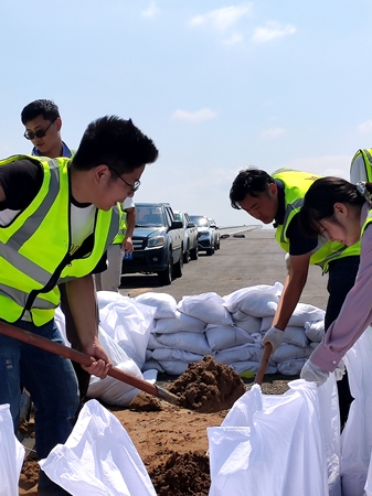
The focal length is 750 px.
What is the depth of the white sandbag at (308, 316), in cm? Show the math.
Edges: (291, 314), (324, 316)
Actual span ≈ 23.5 cm
Span in pixels = √((324 − 291)² + (316 − 314)²) = 33 px
Depth = focal length × actual span / span in pixels = 750 × 23.5 / 33 = 534.1 cm
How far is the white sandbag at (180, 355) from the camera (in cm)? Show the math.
Edges: (150, 355), (203, 357)
Actual span ≈ 37.5 cm
Span in pixels = √((203 − 150)² + (357 − 355)²) = 53 px
Depth = focal length × actual span / span in pixels = 750 × 37.5 / 53 = 530.7 cm
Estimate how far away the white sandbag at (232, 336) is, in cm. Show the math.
Edges: (207, 343), (249, 334)
Actual span ≈ 30.5 cm
Span in pixels = √((249 − 207)² + (343 − 334)²) = 43 px
Depth = focal length × actual span / span in pixels = 750 × 30.5 / 43 = 532.0 cm
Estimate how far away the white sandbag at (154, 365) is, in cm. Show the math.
Edges: (141, 369), (164, 370)
Actual span ≈ 16.1 cm
Span in pixels = √((164 − 141)² + (370 − 369)²) = 23 px
Depth = focal length × actual span / span in pixels = 750 × 16.1 / 23 = 525.0 cm
